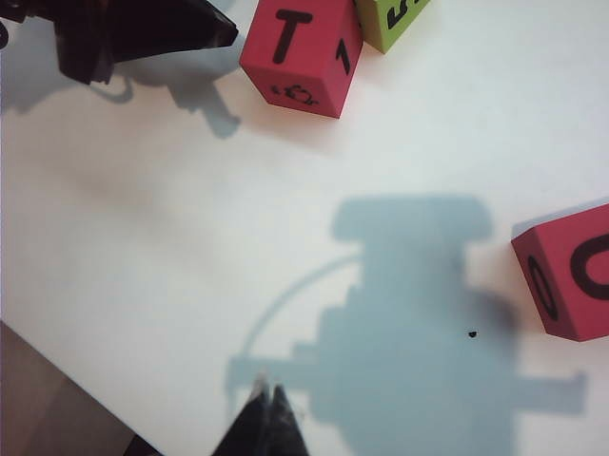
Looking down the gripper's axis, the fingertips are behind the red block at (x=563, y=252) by eighty-seven millimetres.
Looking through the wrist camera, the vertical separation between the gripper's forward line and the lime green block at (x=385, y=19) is fifty-four millimetres up.
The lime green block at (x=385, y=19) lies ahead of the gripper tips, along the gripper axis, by two hundred one millimetres.
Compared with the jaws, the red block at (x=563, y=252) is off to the right.
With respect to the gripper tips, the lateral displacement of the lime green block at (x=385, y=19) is forty-six millimetres to the right.
